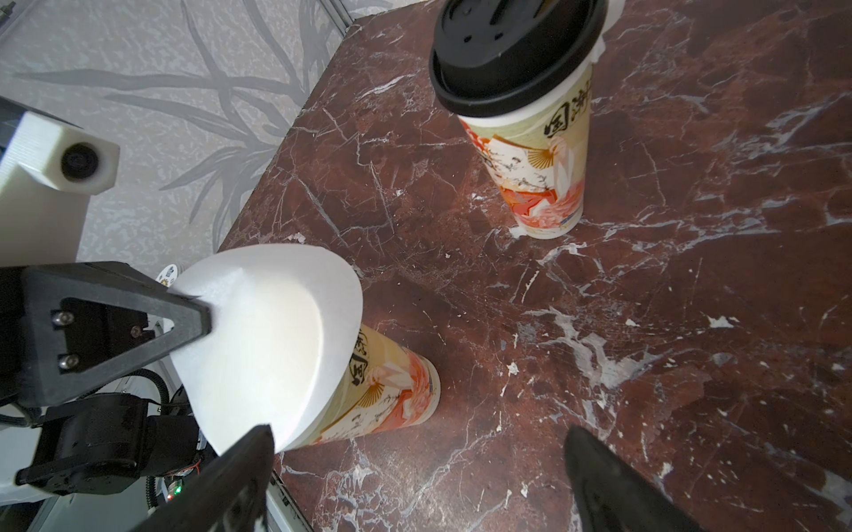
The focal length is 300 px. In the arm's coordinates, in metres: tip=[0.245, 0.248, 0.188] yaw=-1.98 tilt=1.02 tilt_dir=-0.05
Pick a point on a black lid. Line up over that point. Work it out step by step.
Black lid: pixel (507, 48)
Spot straight below the gripper: (529, 433)
Error right in the image: about 0.047 m, after correcting for the viewing angle (in raw pixels, the point is left of the landing spot)
Error up in the image: about 0.143 m
Image right, in the arm's axes = (cos(yaw), sin(yaw)) = (cos(-1.98), sin(-1.98)) = (-0.398, -0.917)
Image up, in the arm's axes = (-sin(yaw), cos(yaw)) = (0.917, -0.398)
Move = error right * image right + error up * image up = 0.047 * (-0.398, -0.917) + 0.143 * (0.917, -0.398) = (0.112, -0.100) m
New position = tip + move = (0.245, 0.248) + (0.112, -0.100) = (0.357, 0.148) m
Distance to move = sqrt(0.112^2 + (-0.100)^2) = 0.150 m
Lined up before the move (within 0.02 m)? 0.150 >= 0.02, so no
